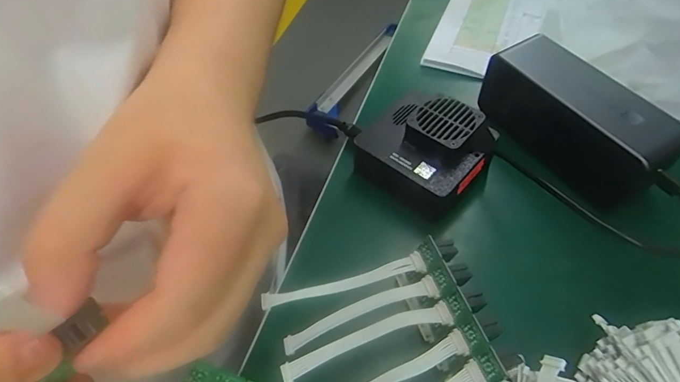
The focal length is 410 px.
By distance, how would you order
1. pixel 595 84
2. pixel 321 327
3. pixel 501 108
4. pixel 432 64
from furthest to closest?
pixel 432 64
pixel 501 108
pixel 595 84
pixel 321 327

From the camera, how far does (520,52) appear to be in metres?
0.28

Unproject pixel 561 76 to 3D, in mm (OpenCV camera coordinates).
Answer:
(146, -75, 265)

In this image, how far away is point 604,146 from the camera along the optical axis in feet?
0.80

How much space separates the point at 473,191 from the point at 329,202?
10.4 cm

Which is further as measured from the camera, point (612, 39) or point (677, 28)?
point (612, 39)

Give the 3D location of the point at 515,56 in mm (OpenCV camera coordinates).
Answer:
(121, -92, 278)

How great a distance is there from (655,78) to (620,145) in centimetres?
10.0

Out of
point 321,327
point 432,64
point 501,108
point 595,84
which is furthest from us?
point 432,64

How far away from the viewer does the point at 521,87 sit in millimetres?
282

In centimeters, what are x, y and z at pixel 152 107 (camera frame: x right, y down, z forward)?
(-7.5, -3.3, 16.6)

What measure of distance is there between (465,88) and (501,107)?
0.170ft

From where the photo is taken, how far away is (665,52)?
305mm

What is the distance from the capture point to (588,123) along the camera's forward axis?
0.24m

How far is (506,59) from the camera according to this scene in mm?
284

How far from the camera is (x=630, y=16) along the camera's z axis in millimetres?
298

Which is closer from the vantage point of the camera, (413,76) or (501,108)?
(501,108)

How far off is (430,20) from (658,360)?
0.34 meters

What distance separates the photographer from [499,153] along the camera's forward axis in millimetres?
264

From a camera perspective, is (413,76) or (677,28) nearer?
(677,28)

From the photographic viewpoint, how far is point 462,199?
286 mm

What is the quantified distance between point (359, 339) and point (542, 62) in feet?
0.72
